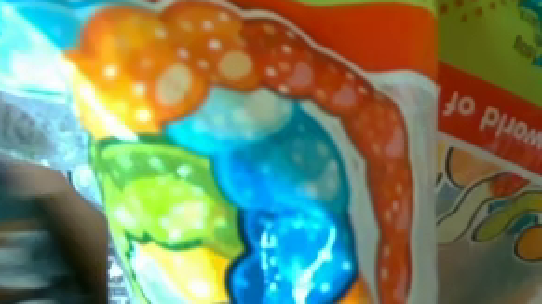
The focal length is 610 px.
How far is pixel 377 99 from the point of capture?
62mm

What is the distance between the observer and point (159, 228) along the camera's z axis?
0.061 metres

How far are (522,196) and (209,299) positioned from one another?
6.1cm

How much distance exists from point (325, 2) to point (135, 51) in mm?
20

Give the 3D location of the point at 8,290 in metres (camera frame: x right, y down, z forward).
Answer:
(-0.191, 0.101, 0.457)

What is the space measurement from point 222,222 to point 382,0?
3.0 cm

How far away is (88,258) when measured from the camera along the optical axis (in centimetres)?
48.6

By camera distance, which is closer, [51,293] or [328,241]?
[328,241]

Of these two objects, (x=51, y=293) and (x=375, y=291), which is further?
(x=51, y=293)

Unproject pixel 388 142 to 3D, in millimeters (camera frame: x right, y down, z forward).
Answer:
(12, -1, 62)

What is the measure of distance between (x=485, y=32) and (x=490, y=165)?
0.021 metres

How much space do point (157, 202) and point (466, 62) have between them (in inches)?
2.00

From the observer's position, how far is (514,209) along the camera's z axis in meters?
0.099

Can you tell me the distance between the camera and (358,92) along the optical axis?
0.062 meters

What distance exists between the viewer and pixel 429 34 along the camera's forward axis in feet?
0.222

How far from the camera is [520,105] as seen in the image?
91 mm

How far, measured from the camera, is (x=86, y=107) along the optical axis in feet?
0.207

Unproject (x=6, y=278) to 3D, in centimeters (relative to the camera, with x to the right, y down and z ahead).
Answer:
(-19.3, 9.4, 46.0)

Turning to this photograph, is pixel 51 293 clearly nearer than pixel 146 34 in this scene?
No

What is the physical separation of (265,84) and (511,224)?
0.061 m

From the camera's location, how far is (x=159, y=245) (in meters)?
0.062
